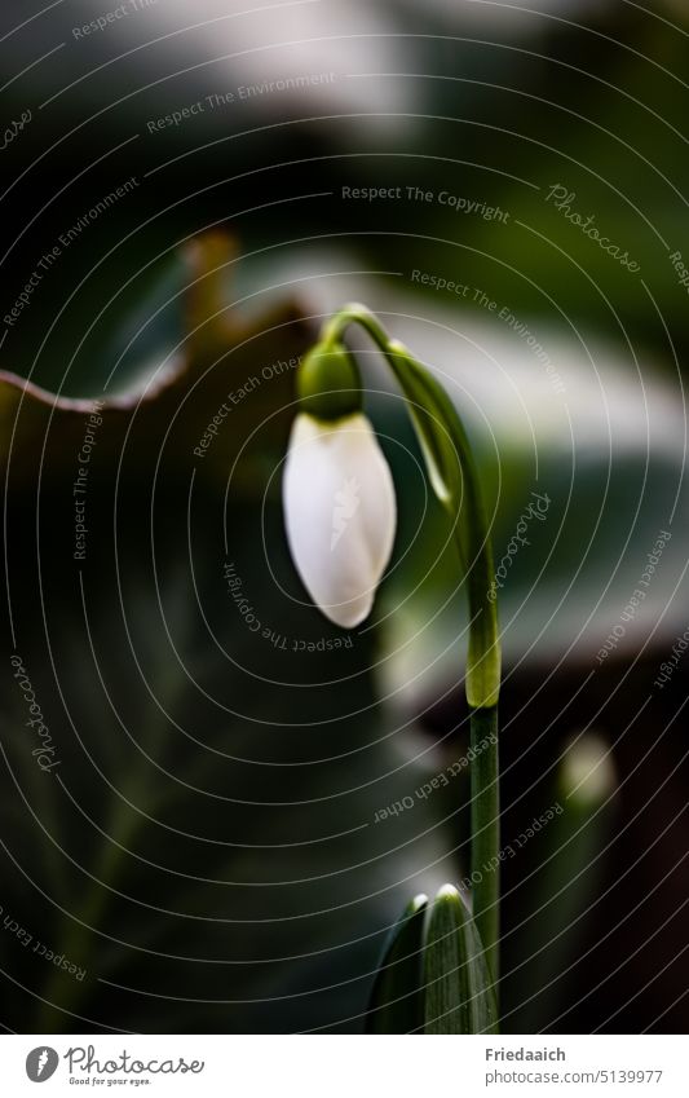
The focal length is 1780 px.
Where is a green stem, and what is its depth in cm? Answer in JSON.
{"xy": [482, 599], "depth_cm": 13.7}
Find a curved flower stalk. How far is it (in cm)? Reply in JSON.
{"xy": [378, 537], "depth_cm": 13.1}
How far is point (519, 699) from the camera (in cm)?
14.7
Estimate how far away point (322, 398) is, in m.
0.129
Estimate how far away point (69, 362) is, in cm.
14.5
